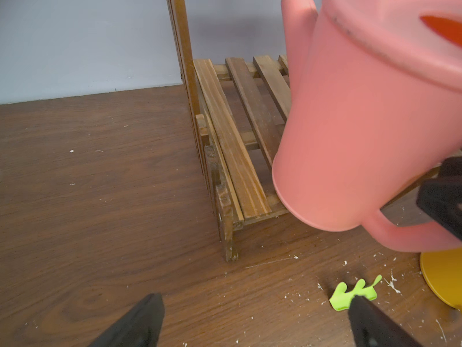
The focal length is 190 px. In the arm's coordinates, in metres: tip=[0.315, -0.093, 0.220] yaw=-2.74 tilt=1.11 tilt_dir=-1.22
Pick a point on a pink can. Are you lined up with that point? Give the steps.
Pink can: pixel (367, 120)
Going straight down, the gripper lands at: (237, 318)
Offset right in the picture ~ 0.039 m
Offset up in the picture ~ 0.049 m
Picture right, in the arm's axes = (cos(yaw), sin(yaw)) = (cos(-2.74), sin(-2.74)) = (-0.920, -0.391)
Picture up, in the arm's axes = (-sin(yaw), cos(yaw)) = (0.391, -0.920)
Move = offset right * picture right + offset up * picture up = 0.039 * (-0.920, -0.391) + 0.049 * (0.391, -0.920) = (-0.017, -0.060) m
Target = tip + move = (0.315, -0.093) + (-0.017, -0.060) = (0.298, -0.153) m
Length of the move = sqrt((-0.017)**2 + (-0.060)**2) = 0.062 m
Lined up (within 0.02 m)? 0.062 >= 0.02, so no
